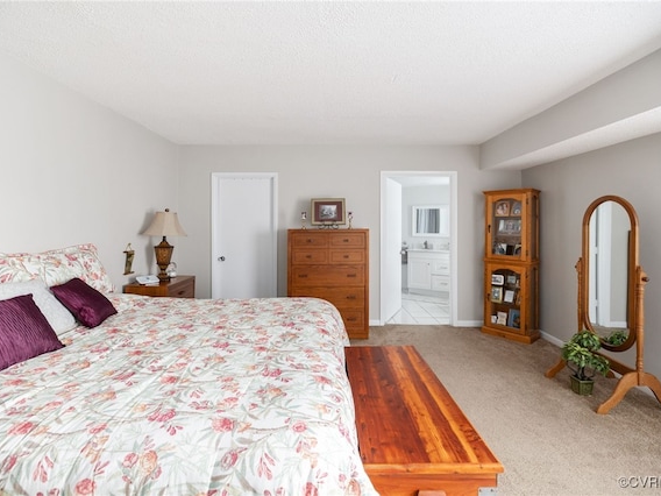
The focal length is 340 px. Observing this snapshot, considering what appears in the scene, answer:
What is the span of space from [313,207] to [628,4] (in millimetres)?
3241

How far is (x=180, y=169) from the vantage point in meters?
4.54

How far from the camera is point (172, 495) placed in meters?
0.86

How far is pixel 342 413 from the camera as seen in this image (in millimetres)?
1138

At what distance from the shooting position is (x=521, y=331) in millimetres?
4098

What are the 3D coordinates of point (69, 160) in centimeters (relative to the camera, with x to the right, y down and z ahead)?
(-208, -70, 262)

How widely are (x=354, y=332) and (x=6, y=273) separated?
3.24 metres

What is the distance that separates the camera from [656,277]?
2796 mm

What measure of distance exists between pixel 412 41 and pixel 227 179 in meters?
3.22

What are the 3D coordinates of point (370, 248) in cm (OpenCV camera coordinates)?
(54, 1, 463)

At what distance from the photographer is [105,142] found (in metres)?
3.05

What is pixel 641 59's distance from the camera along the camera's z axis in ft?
7.45

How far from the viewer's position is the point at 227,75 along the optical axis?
2449 millimetres

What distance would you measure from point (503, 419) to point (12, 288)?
3.10m

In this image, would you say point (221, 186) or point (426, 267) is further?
point (426, 267)

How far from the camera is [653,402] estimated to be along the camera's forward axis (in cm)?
265

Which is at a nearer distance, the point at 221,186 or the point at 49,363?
the point at 49,363

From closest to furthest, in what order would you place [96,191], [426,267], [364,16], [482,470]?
[482,470]
[364,16]
[96,191]
[426,267]

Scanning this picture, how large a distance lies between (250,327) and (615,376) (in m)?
3.19

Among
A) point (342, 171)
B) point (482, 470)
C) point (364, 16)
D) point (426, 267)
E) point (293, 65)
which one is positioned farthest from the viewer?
point (426, 267)

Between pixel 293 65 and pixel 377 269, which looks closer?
pixel 293 65

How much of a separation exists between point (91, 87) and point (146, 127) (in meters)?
1.09

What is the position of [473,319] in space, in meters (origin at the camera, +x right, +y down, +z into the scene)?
(1.93, 0.97, 4.70)
